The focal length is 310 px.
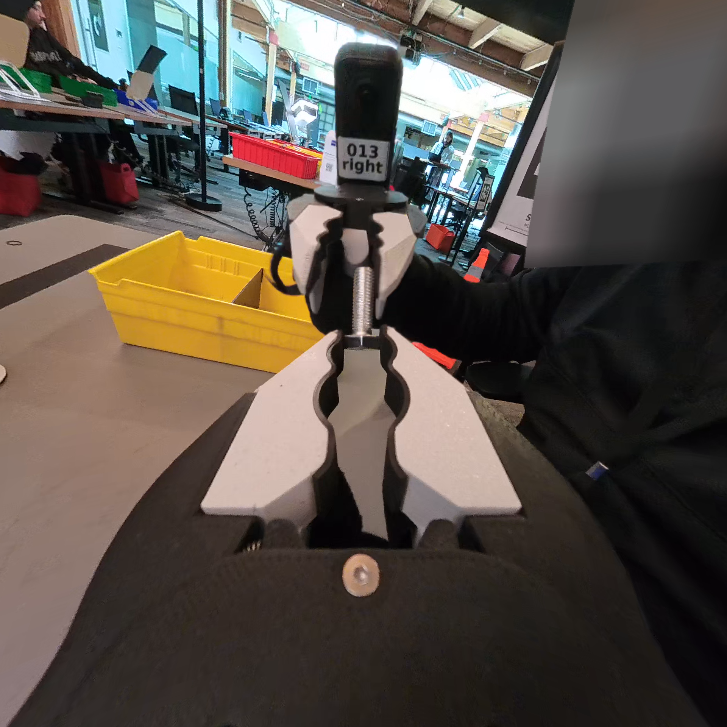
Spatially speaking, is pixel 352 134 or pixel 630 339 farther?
pixel 630 339

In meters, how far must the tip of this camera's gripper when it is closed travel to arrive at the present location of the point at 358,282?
0.025

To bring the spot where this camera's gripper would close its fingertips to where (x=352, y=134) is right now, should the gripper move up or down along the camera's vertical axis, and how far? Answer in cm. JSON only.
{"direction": "up", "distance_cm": 15.3}

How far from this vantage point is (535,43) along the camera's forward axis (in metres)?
4.947

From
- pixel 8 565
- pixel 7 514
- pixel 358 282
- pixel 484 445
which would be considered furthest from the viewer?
pixel 7 514

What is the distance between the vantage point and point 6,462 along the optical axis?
264 millimetres

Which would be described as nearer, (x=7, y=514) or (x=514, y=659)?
(x=514, y=659)

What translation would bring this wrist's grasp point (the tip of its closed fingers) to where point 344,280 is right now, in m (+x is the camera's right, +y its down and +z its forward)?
(-0.015, -0.050, 0.089)

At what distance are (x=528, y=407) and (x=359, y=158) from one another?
0.313m

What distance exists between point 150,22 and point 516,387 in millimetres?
7907

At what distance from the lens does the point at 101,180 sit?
2696 millimetres

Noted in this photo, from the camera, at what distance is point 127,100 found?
2699mm

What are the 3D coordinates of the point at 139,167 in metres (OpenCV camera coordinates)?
(-2.437, -2.136, 3.319)

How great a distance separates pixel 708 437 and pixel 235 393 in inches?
17.24

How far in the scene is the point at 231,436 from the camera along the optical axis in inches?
3.13

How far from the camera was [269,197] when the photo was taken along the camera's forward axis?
4.435 metres

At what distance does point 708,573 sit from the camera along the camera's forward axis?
18.6 centimetres

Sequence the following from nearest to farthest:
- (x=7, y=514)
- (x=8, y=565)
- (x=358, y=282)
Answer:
(x=358, y=282), (x=8, y=565), (x=7, y=514)

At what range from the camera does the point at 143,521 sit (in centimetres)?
6.0

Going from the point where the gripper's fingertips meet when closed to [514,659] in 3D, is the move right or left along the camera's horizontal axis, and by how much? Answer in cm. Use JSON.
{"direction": "right", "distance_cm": 2.0}

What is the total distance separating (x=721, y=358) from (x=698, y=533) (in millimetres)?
115

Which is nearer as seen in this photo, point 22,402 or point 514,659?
point 514,659

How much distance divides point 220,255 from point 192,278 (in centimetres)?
7.0

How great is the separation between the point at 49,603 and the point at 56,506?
0.241 ft

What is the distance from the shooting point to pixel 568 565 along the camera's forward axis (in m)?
0.054

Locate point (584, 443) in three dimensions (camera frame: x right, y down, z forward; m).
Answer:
(0.196, 0.071, 0.271)

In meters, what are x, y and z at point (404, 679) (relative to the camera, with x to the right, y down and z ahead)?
(0.005, 0.041, 0.039)
